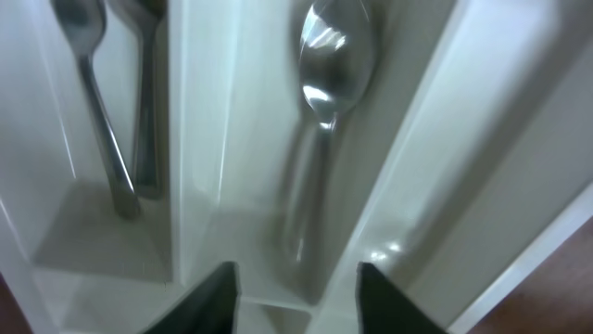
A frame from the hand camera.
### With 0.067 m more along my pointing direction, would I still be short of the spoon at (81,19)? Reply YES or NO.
YES.

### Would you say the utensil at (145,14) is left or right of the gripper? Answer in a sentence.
The lateral correction needed for the utensil at (145,14) is to the left.

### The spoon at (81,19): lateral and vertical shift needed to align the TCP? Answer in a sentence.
Getting the TCP in line with the spoon at (81,19) takes 0.111 m to the left and 0.076 m up.

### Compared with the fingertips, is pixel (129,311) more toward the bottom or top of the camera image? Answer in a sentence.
Pixel (129,311) is closer to the bottom edge than the fingertips.

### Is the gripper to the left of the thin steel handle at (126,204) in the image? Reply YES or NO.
NO.

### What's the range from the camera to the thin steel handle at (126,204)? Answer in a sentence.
From the viewpoint of this photo, the thin steel handle at (126,204) is 0.220 m away.

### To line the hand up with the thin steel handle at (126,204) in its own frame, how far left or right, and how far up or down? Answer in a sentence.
In the tool frame, pointing the fingers straight at the thin steel handle at (126,204) calls for a shift of 0.124 m to the left and 0.046 m down.

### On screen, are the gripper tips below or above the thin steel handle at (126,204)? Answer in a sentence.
The gripper tips appear below the thin steel handle at (126,204) in the picture.

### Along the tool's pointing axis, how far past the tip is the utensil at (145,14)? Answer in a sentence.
Along the tool axis, the utensil at (145,14) sits beyond the tool tip by 0.099 m.

